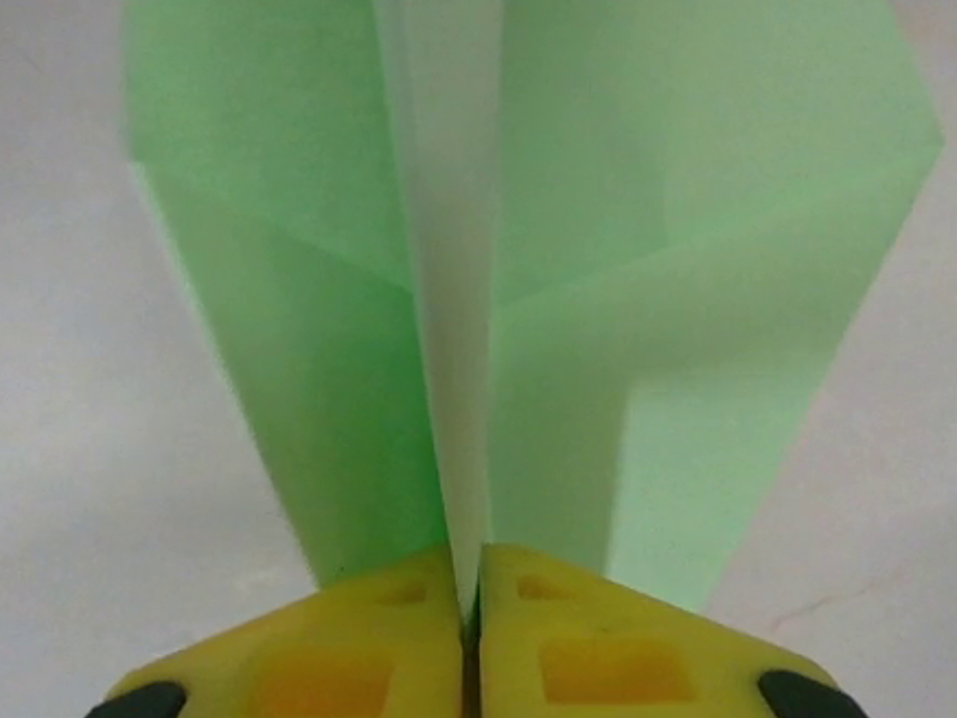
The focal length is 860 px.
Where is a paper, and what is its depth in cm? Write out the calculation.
Position in the image: (537, 139)
Endpoints: (143, 175), (925, 175)
Size in pixels = 925 - 143 = 782 px
Actual size ≈ 9.9 cm
Distance = focal length × actual size / size in pixels = 860 × 9.9 / 782 = 10.9 cm
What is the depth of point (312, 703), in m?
0.07
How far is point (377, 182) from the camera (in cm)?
10.3
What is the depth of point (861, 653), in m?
0.13
